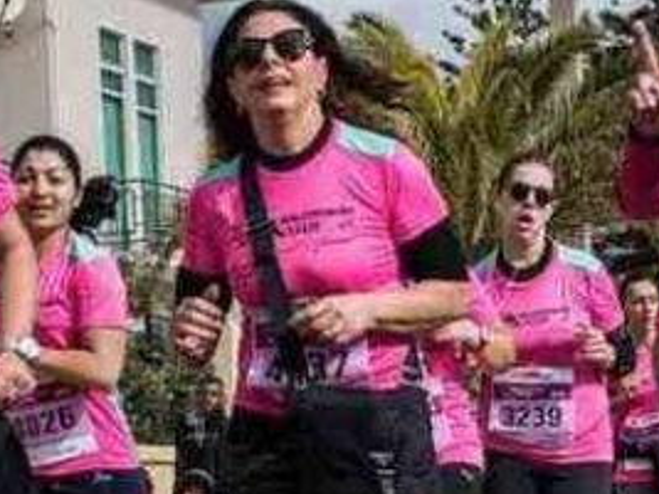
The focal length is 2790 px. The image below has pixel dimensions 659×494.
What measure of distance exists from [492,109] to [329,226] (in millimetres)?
19260

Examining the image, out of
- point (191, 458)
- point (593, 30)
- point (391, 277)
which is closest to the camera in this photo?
point (391, 277)

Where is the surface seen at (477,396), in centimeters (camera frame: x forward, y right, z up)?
(950, 50, -51)

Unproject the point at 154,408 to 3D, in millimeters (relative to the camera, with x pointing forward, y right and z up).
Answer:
(21069, -1314, -1215)

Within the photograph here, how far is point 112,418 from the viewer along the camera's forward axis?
27.7ft

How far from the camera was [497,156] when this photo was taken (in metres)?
25.1

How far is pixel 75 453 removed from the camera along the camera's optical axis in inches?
328

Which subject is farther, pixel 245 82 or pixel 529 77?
pixel 529 77

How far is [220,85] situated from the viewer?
6538 millimetres

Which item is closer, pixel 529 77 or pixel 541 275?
pixel 541 275

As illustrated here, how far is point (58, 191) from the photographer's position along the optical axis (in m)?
8.49

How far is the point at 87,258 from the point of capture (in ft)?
27.2

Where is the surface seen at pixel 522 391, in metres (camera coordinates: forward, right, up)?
(9.45, 0.65, -0.49)

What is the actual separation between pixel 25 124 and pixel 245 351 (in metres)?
27.1

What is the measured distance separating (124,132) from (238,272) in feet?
94.5

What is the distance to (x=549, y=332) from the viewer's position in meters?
9.65

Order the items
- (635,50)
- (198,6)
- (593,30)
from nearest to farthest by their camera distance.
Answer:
(635,50) < (593,30) < (198,6)

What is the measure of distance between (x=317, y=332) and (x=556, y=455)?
3.53 m

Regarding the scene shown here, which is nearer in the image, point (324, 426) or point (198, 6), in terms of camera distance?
point (324, 426)

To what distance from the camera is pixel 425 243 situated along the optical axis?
6.40 meters

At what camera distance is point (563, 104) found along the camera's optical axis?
2578cm

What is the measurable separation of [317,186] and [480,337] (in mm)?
1805

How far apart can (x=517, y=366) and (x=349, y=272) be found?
11.0 feet
